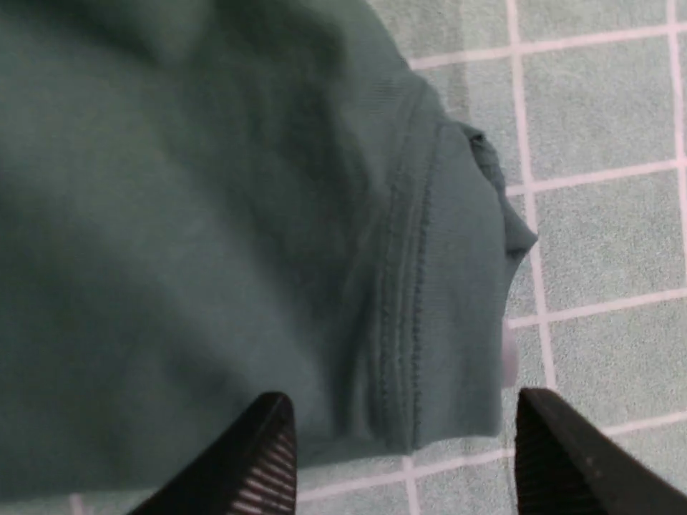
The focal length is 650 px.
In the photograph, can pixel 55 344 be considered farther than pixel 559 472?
Yes

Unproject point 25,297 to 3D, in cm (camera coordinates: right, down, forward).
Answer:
(-8.0, 1.0, 16.9)

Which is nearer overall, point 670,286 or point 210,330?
point 210,330

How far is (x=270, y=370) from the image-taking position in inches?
6.79

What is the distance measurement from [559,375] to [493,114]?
0.080m

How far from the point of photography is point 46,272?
16.7 centimetres

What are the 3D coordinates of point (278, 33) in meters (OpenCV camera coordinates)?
(-0.016, -0.056, 0.166)

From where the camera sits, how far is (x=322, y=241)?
168mm

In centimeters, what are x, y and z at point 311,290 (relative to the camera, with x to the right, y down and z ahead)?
(-0.8, 0.9, 17.1)

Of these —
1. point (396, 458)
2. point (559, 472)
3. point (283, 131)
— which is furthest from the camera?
point (396, 458)

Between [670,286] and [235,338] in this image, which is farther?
[670,286]

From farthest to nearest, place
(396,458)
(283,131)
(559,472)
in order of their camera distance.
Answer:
(396,458) → (283,131) → (559,472)

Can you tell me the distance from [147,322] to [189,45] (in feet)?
0.233

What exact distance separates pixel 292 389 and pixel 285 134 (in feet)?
0.220

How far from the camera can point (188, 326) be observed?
0.168 meters

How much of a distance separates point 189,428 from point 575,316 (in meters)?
0.114

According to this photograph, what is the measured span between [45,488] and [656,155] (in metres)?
0.194

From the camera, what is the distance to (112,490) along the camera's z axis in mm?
180

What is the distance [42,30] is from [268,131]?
61mm

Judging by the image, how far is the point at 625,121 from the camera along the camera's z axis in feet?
0.604

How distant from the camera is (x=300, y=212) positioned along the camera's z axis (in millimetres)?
169

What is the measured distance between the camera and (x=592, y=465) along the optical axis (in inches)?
3.32

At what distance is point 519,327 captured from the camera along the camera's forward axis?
189mm
